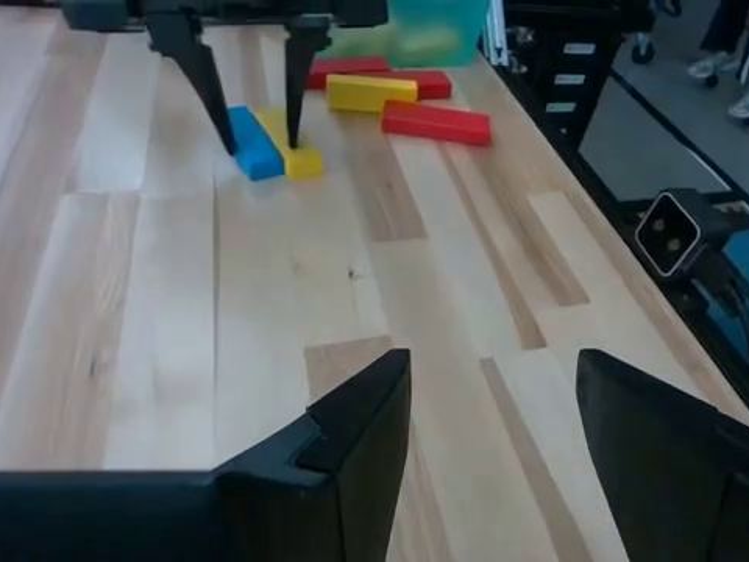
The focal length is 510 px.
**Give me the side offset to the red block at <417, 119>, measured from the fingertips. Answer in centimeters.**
3.9 cm to the left.

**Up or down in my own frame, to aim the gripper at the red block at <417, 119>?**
Move up.

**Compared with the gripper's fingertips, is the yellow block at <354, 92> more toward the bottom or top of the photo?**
The yellow block at <354, 92> is closer to the top edge than the gripper's fingertips.

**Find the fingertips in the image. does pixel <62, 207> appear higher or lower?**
Pixel <62, 207> is higher in the image.

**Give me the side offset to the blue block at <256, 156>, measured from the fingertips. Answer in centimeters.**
14.6 cm to the left.

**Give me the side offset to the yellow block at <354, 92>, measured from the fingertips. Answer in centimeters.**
9.2 cm to the left.

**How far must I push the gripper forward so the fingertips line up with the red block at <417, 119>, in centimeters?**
33.8 cm ahead.

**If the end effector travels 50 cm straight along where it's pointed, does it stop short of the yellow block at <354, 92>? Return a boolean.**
false

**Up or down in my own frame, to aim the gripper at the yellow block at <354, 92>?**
The gripper should go up.

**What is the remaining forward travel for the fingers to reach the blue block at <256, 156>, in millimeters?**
About 261 mm.

